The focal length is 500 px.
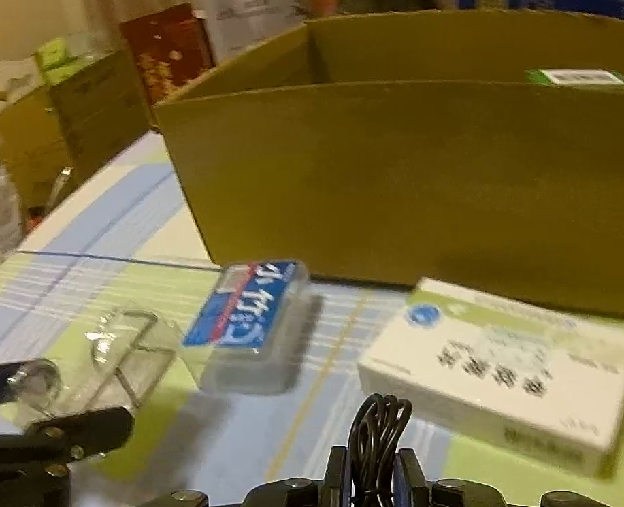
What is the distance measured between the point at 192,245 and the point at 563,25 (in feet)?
1.140

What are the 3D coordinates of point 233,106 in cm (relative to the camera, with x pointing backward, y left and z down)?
(-27.4, 4.5, -8.2)

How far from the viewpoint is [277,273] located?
0.978 ft

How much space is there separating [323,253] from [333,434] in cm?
12.0

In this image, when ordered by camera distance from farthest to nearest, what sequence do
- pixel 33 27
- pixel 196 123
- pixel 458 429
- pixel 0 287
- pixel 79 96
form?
pixel 33 27 > pixel 79 96 > pixel 0 287 > pixel 196 123 > pixel 458 429

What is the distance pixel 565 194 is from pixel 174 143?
22.9 cm

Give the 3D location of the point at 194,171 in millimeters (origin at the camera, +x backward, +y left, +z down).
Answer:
(-318, 75, -54)

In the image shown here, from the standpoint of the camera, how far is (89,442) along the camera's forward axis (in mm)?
175

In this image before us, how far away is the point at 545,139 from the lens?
0.685 feet

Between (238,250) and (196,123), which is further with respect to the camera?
(238,250)

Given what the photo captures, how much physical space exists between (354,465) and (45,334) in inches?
12.76

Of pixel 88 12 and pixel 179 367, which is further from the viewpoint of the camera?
pixel 88 12

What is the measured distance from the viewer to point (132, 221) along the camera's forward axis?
1.562 ft

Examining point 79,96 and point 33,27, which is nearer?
point 79,96

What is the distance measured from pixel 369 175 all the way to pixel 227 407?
0.143 metres

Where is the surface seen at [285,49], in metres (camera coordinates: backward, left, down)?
(-0.415, 0.026, -0.177)

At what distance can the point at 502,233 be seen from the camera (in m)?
0.250

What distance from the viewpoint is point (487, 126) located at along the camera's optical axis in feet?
0.716

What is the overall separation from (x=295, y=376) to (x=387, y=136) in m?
0.134

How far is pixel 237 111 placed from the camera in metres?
0.275

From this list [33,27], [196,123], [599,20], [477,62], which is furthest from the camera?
[33,27]

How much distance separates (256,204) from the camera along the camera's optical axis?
31.3 cm

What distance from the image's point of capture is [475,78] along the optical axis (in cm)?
40.5
